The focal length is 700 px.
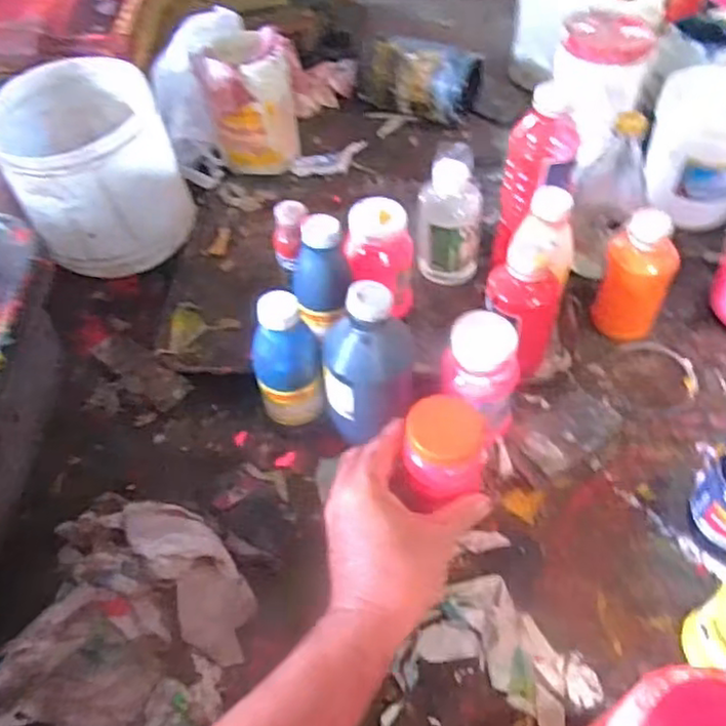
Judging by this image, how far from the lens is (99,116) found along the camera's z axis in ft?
2.499

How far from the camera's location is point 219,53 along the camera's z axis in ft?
2.568

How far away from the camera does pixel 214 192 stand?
33.10 inches

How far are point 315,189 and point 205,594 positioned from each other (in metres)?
0.497

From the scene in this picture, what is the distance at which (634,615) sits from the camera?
1.695 ft

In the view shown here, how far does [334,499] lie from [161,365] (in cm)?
26.4

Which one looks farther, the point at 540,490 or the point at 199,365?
the point at 199,365

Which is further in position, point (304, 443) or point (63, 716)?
point (304, 443)

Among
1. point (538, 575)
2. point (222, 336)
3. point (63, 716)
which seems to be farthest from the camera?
point (222, 336)

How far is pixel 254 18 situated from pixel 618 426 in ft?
2.559

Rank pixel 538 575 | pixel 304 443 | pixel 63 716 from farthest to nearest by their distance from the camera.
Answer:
pixel 304 443, pixel 538 575, pixel 63 716

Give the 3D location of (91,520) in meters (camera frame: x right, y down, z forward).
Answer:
(-0.217, 0.126, 0.568)

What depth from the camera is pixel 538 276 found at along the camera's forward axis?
585mm

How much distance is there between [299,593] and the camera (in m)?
0.560

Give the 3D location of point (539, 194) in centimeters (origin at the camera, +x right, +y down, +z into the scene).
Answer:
(15.4, -14.7, 60.1)

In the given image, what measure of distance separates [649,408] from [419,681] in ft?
1.046

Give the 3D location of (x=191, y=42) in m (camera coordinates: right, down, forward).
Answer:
(-0.191, -0.356, 0.769)

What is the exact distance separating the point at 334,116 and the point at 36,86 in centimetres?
39.0

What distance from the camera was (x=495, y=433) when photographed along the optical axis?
1.948ft

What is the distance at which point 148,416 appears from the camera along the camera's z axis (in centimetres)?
64.7

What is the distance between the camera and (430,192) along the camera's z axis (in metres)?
0.679

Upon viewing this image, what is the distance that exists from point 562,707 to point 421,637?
0.105 m

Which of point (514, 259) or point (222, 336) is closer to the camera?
point (514, 259)
